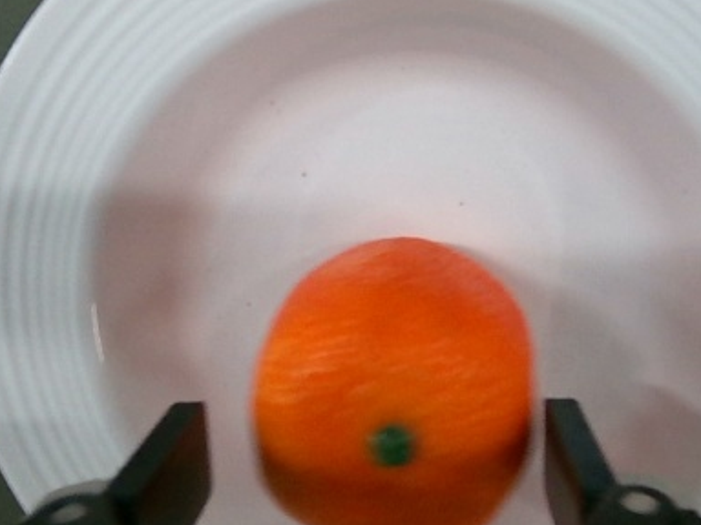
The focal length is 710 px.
Question: By how much, and which way, is the orange off to the side of the gripper? Reply in plain English.
Answer: It comes to 0.5 centimetres right.

Question: By how much, and which way, is the plate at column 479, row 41 off to the side of the gripper? Reply in plain English.
Answer: It comes to 2.4 centimetres right.

Question: up or down, gripper frame, gripper line to the plate, how far
Reply in plain English.
Answer: Should be 9.7 centimetres up.

Question: find the forward offset of the plate from the fingertips along the gripper's pointing direction
Reply in plain English.
Answer: Approximately 1.0 centimetres.

